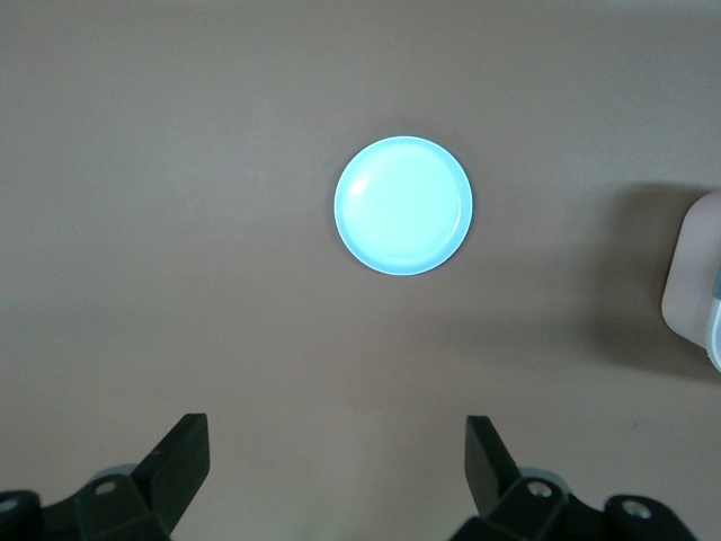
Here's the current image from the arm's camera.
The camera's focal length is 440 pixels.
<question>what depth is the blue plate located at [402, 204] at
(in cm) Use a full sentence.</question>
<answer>From the lens, the blue plate located at [402, 204] is about 60 cm away.</answer>
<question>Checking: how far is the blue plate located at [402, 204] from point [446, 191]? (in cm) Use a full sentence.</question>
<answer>Taking depth into account, the blue plate located at [402, 204] and point [446, 191] are 6 cm apart.</answer>
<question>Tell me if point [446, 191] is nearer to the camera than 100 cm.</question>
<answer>Yep.</answer>
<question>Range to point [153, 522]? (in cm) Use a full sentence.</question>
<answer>Point [153, 522] appears at a camera distance of 9 cm.</answer>
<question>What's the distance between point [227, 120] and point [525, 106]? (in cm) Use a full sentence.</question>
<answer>The distance of point [227, 120] from point [525, 106] is about 41 cm.</answer>
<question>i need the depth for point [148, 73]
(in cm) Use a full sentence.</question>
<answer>The estimated depth of point [148, 73] from the camera is 61 cm.</answer>
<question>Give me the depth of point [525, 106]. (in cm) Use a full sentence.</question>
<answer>The distance between the lens and point [525, 106] is 58 cm.</answer>
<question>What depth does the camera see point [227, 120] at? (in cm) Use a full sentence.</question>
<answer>From the viewpoint of this photo, point [227, 120] is 61 cm away.</answer>
